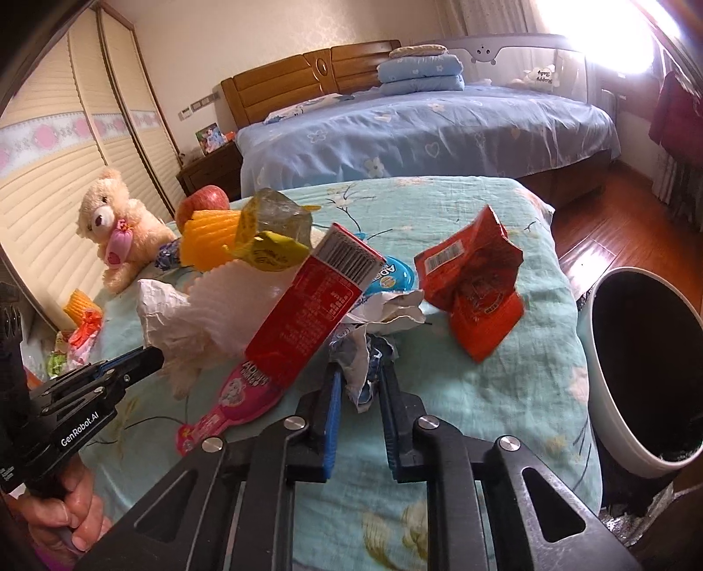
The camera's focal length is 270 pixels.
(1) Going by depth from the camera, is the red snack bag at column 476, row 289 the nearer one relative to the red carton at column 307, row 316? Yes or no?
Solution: no
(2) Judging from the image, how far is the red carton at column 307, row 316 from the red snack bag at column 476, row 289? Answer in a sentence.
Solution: The 3D distance between the red carton at column 307, row 316 and the red snack bag at column 476, row 289 comes to 10 cm.
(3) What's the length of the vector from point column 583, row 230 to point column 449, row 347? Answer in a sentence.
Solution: The distance from point column 583, row 230 to point column 449, row 347 is 119 cm.
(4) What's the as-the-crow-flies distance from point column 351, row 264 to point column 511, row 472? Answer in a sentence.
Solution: The vector from point column 351, row 264 to point column 511, row 472 has a length of 11 cm.
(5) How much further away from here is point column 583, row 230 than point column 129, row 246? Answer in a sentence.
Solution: Depth-wise, point column 583, row 230 exceeds point column 129, row 246 by 49 cm.
